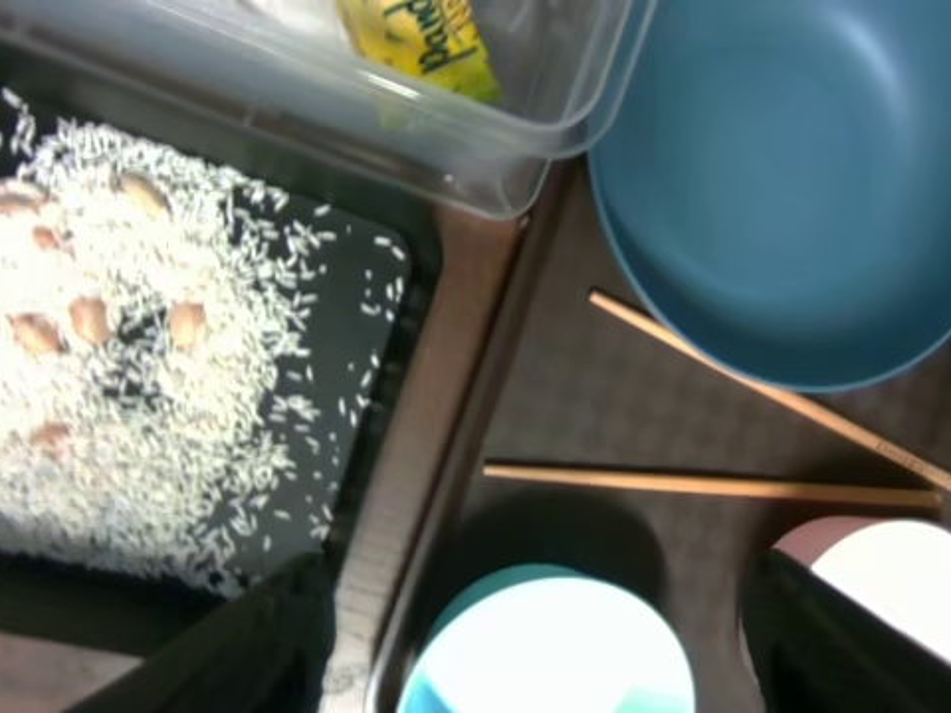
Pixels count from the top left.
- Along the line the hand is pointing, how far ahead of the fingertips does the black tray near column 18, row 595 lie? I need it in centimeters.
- Approx. 10.7 centimeters.
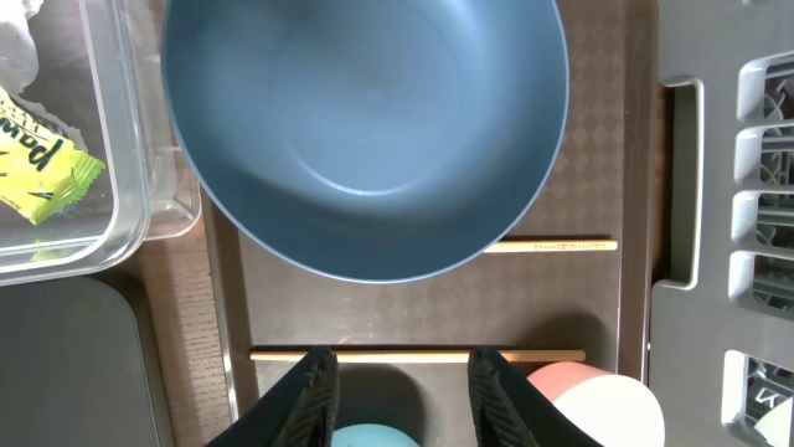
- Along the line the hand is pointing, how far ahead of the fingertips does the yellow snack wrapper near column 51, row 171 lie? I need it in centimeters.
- Approx. 9.4 centimeters.
